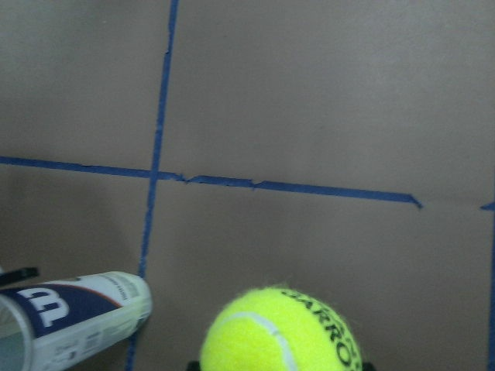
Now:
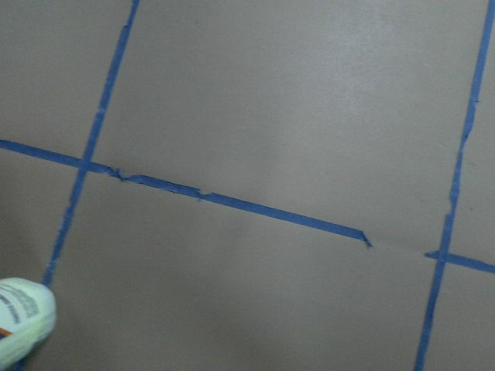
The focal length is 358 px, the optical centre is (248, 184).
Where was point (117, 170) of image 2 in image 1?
[180, 175]
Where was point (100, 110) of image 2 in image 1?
[158, 127]
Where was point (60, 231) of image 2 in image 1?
[142, 232]
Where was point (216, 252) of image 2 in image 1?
[275, 232]
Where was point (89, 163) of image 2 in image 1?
[157, 173]
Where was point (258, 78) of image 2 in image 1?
[288, 73]
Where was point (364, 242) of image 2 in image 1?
[414, 204]
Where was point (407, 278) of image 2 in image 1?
[463, 232]
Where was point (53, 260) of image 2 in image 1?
[143, 257]
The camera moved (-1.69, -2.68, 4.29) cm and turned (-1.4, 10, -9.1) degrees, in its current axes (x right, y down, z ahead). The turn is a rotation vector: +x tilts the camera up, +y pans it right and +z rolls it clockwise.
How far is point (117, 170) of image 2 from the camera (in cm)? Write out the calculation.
Same point in image 1: (180, 175)
Lens distortion: small
Without the rotation = (180, 175) rotated by (1.4, -10, 9.1) degrees = (116, 149)
Disparity in y = 149 − 170 = -21 px
Pixels from centre = 149 − 184 = -35 px
Depth = (focal length × move down − pixels from centre × move ahead) / disparity = (358 × (-2.68) − (-35) × 4.29) / (-21) = (-959.44 − (-150.15)) / (-21) = -809.29 / (-21) = 38.5 cm
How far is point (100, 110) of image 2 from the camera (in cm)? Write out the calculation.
Same point in image 1: (158, 127)
Lens distortion: small
Without the rotation = (158, 127) rotated by (1.4, -10, 9.1) degrees = (99, 95)
Disparity in y = 95 − 110 = -15 px
Pixels from centre = 95 − 184 = -89 px
Depth = (focal length × move down − pixels from centre × move ahead) / disparity = (358 × (-2.68) − (-89) × 4.29) / (-15) = (-959.44 − (-381.81)) / (-15) = -577.63 / (-15) = 38.5 cm
